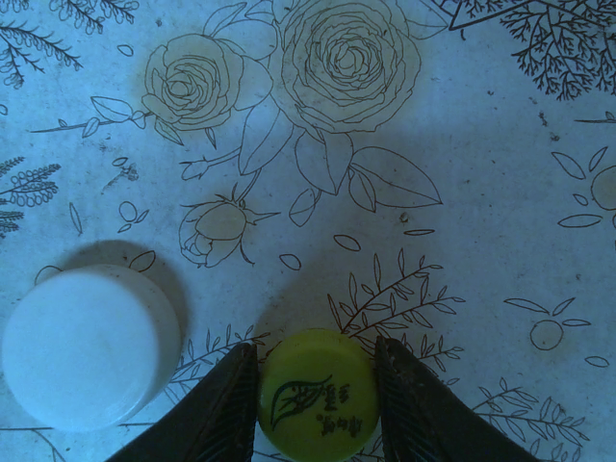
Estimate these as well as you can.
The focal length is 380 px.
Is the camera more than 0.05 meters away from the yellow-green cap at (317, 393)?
Yes
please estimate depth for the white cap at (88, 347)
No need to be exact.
0.09 meters from the camera.
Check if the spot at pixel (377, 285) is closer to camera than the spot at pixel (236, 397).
No
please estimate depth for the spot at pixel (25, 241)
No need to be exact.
Looks like 0.10 meters.
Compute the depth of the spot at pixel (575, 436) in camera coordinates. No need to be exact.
0.10 meters.
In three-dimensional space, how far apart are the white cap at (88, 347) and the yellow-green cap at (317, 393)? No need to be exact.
0.06 meters or so.
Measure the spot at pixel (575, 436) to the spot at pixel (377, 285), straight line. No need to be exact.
Roughly 0.06 meters.
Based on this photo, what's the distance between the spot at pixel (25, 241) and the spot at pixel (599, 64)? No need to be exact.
It comes to 0.16 meters.
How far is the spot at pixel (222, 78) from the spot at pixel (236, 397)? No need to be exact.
Looks like 0.08 meters.
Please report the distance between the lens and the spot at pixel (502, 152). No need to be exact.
The depth is 0.10 meters.
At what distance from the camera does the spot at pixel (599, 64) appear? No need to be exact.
Looks like 0.10 meters.
